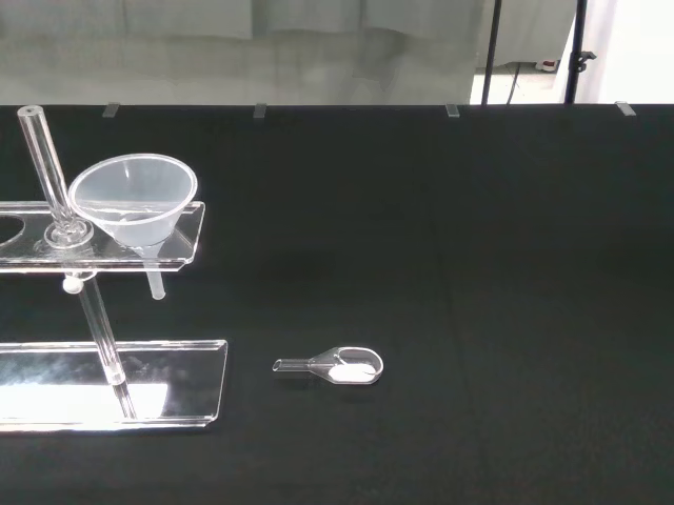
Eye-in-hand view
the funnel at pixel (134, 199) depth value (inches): 19.4
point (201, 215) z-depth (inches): 20.0
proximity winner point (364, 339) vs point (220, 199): point (364, 339)
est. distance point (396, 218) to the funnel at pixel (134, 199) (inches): 15.6
